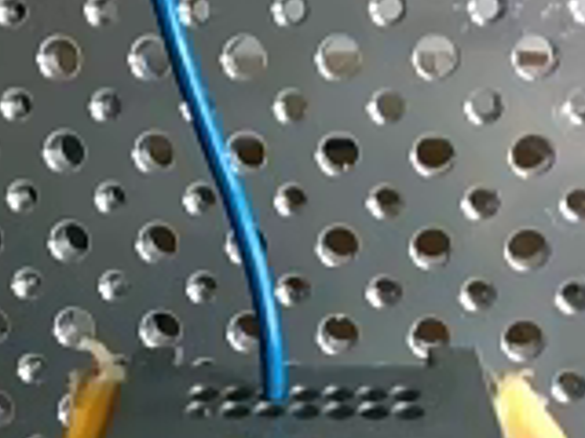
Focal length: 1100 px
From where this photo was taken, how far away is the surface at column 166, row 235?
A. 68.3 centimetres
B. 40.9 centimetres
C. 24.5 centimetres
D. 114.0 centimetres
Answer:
C. 24.5 centimetres
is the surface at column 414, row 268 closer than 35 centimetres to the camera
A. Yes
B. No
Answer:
A. Yes
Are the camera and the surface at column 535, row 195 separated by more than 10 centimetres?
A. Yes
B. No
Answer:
A. Yes
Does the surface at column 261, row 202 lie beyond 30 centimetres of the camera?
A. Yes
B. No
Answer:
B. No
